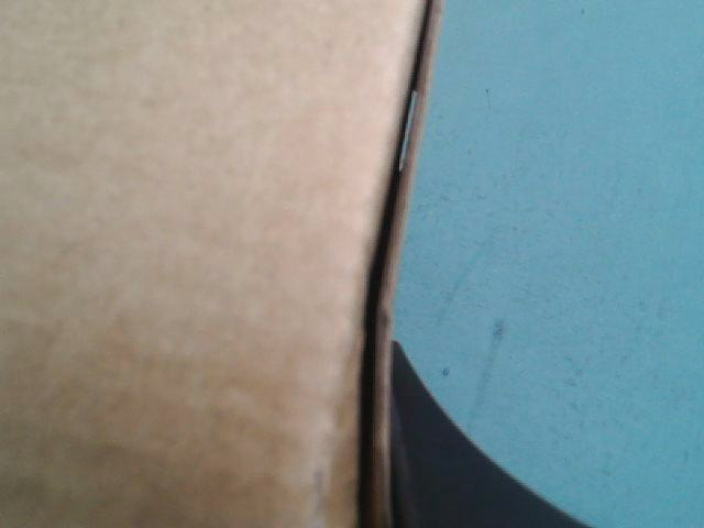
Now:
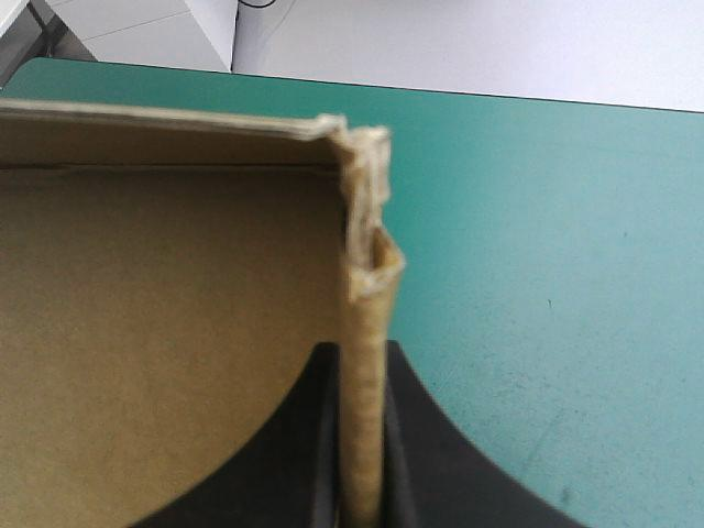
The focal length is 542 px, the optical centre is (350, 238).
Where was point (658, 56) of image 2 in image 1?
out of view
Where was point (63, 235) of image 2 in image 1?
out of view
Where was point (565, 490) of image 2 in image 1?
[499, 323]
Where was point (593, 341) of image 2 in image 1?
[538, 143]
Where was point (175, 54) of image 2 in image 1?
out of view
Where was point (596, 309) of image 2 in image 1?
[544, 103]
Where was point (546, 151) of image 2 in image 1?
out of view
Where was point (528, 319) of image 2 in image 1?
[459, 113]
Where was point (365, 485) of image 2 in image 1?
moved
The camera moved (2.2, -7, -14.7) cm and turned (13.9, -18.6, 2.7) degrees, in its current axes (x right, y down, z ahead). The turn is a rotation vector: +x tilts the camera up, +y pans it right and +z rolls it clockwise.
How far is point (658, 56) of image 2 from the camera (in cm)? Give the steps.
In image 1: out of view, so can't triangulate
Estimated depth ~ 156.3 cm
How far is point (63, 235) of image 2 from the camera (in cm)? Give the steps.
In image 1: out of view, so can't triangulate
Estimated depth ~ 16.4 cm
